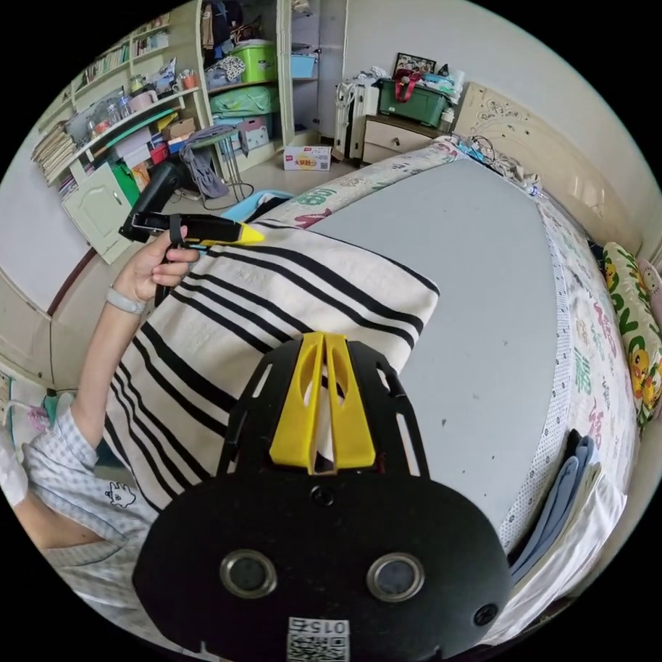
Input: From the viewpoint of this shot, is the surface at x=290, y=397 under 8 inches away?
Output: Yes.
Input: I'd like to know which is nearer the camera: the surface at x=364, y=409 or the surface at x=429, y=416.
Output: surface at x=364, y=409
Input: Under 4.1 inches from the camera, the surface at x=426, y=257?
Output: No.
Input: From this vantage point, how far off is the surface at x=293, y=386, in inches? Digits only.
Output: 3.3
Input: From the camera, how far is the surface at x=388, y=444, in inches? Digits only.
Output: 2.4
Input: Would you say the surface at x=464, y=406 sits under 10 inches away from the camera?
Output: Yes.
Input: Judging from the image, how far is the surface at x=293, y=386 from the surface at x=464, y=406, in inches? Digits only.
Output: 6.7
